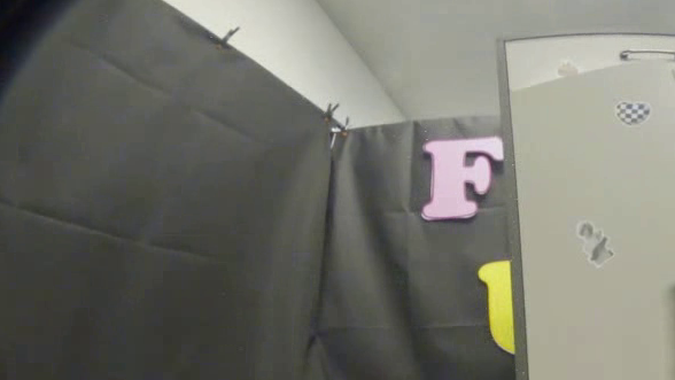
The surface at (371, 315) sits 42.6 in from the camera.
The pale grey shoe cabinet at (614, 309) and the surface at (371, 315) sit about 34.5 in from each other.
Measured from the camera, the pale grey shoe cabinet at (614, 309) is 11.1 in away.
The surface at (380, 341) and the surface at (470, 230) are 19.4 in apart.
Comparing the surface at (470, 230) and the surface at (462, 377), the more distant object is the surface at (470, 230).
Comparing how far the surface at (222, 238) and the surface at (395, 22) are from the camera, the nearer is the surface at (222, 238).
